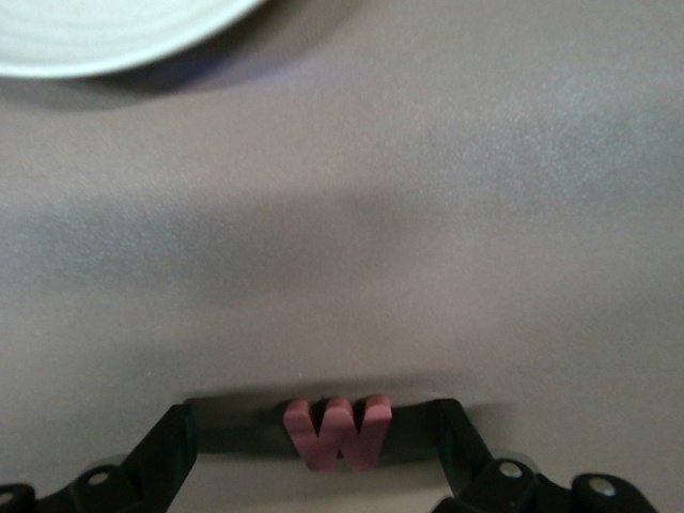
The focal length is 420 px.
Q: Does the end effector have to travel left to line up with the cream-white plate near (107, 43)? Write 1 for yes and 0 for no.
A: 1
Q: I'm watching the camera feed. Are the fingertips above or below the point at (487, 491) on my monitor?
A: above
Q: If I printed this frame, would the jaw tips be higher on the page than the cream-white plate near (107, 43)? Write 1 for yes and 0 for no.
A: 0
